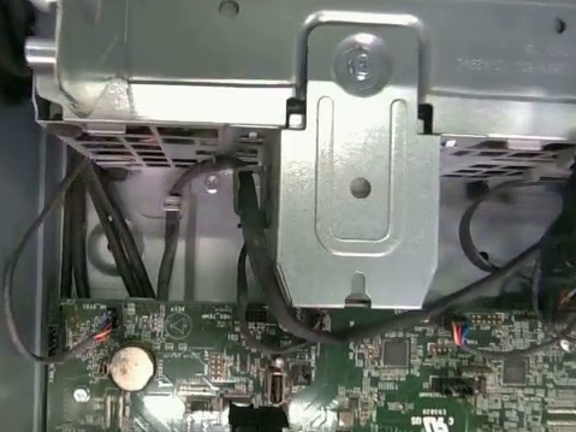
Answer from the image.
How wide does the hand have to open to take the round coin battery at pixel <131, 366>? I'd put it at 2.1 cm.
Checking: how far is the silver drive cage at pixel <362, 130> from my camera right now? Roughly 14.2 cm.
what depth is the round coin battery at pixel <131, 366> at That's 21.6 cm.
